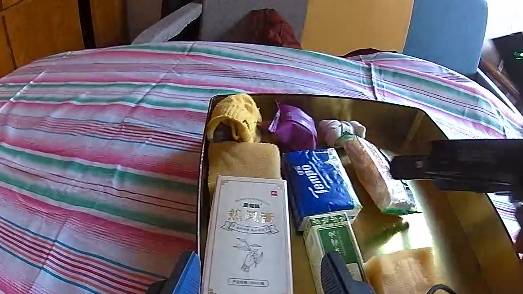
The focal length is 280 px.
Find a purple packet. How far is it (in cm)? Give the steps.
Pixel: (292, 127)
Edges: (270, 123), (316, 134)
Size in the image = √((316 - 270)² + (134 - 123)²) = 47 px
Real size ≈ 4.8 cm
Depth = focal length × real size / size in the image = 280 × 4.8 / 47 = 28.6 cm
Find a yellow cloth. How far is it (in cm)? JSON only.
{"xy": [237, 110], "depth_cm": 24.9}
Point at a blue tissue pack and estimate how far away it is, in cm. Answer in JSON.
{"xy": [320, 186], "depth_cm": 23.0}
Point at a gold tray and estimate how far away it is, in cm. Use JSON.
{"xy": [473, 257], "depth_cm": 22.5}
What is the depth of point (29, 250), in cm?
19.2
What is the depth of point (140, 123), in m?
0.33
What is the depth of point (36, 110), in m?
0.34
